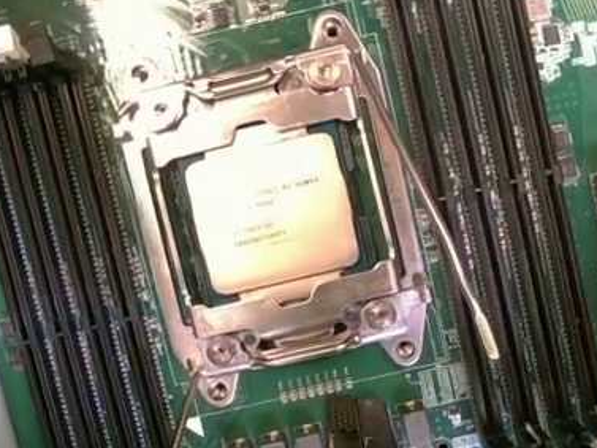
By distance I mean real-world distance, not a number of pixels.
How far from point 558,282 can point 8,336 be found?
6.34 inches

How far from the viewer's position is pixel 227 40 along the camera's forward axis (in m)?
0.178

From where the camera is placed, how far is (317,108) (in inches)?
6.75

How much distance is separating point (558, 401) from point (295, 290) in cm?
8.2

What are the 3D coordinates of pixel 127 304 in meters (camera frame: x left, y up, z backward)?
(0.049, -0.023, -0.179)

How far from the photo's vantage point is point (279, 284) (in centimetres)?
17.4

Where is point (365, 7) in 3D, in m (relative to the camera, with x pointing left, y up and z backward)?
(-0.019, 0.061, -0.177)

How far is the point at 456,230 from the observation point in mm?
177

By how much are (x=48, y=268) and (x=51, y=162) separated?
3.1 centimetres

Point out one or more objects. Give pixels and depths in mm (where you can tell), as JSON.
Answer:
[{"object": "cpu", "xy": [273, 211], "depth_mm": 173}, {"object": "thin wire lever", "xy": [445, 236]}]

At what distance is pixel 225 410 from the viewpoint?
185 millimetres

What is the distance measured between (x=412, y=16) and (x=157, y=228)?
0.094 metres

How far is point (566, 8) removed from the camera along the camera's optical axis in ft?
0.574

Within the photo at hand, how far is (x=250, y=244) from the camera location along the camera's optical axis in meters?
0.173

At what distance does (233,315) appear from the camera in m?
0.174
